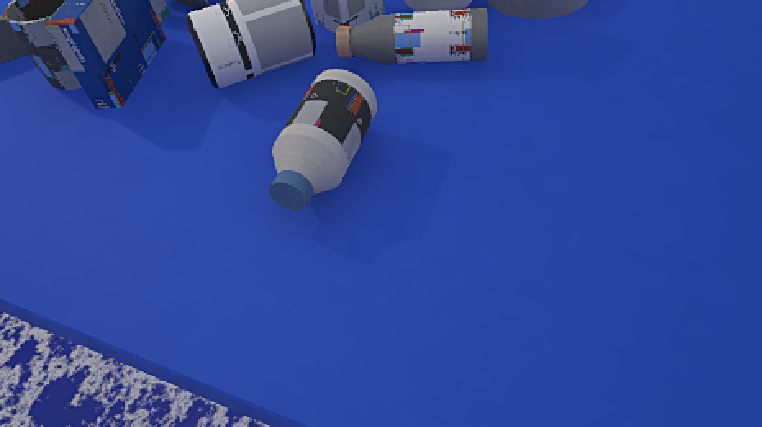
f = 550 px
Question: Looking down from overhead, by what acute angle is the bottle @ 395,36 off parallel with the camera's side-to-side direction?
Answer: 5 degrees.

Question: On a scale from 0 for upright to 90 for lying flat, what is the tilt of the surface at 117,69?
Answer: 0 degrees.

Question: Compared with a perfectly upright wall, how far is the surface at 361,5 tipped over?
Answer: 0 degrees.

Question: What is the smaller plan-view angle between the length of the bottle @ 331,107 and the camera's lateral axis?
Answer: 72 degrees.

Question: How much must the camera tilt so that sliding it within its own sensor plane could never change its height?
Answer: 43 degrees.

